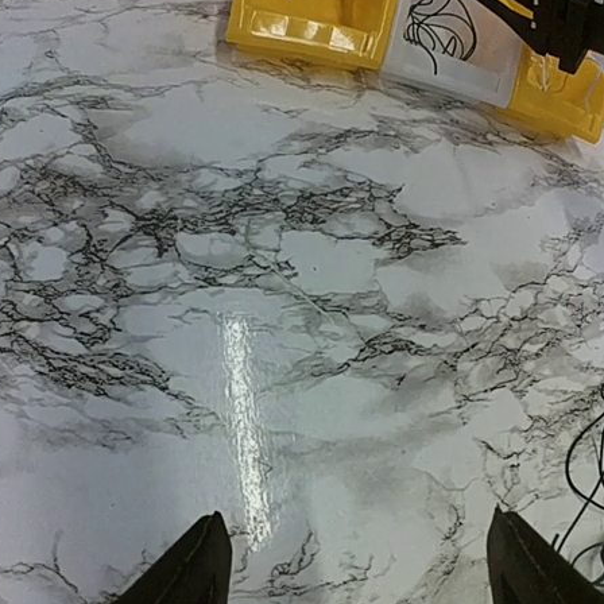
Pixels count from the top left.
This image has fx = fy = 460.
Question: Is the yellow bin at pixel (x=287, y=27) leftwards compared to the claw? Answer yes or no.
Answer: Yes

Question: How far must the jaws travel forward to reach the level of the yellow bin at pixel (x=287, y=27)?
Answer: 11.2 inches

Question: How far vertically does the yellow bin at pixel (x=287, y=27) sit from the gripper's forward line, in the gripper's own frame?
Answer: Up 5.9 inches

